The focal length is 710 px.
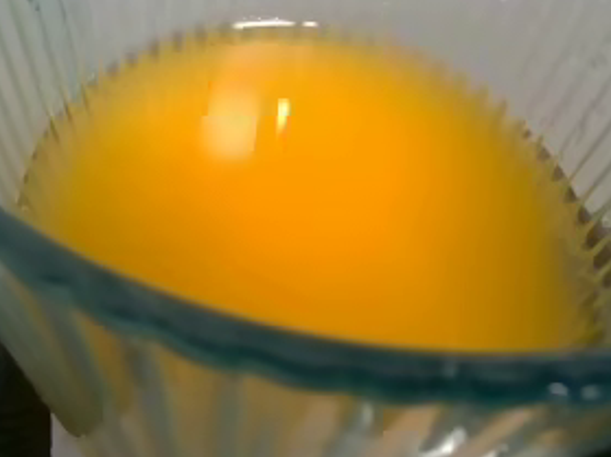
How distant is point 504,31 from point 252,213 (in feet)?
0.175

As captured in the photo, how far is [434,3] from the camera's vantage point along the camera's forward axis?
12.8 centimetres

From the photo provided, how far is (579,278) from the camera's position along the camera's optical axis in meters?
0.111

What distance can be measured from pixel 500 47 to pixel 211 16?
51 millimetres

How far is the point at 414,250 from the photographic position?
0.370 feet

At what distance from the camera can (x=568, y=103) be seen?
11.9 cm

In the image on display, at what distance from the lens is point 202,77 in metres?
0.126

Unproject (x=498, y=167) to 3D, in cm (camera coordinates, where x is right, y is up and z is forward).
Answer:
(3.2, 1.0, 12.1)

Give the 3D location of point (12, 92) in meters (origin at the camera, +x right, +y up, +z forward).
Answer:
(-0.043, 0.020, 0.099)

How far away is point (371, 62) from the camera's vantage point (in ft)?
0.431

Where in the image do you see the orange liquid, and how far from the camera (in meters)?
(307, 184), 0.117 meters

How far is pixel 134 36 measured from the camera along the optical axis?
0.404 ft

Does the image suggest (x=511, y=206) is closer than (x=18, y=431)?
No

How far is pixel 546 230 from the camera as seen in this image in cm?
11.6

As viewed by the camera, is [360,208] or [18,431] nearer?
[18,431]
